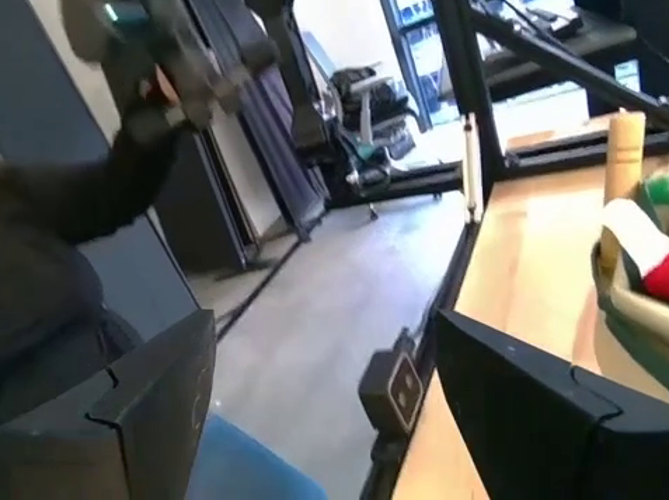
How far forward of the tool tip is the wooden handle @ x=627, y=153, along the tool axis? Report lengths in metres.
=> 0.163
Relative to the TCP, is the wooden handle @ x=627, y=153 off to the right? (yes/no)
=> Yes.
